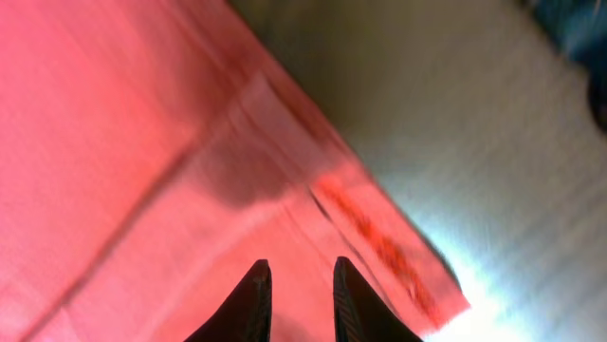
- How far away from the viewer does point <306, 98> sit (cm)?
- 11.9 centimetres, roughly.
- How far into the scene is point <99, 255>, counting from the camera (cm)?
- 15.2 centimetres.
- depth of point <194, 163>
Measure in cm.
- 13.2 centimetres, roughly.
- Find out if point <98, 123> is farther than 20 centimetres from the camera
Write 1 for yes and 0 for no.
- 0
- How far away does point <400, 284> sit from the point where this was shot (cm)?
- Around 13.6 centimetres.
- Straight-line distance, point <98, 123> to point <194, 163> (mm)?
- About 46 millimetres apart.
